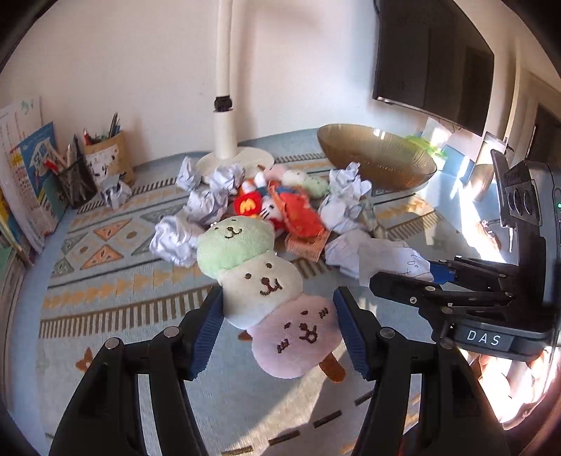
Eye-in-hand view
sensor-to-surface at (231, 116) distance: 0.363 metres
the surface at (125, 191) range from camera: 0.314 metres
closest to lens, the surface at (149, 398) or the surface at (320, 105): The surface at (149, 398)
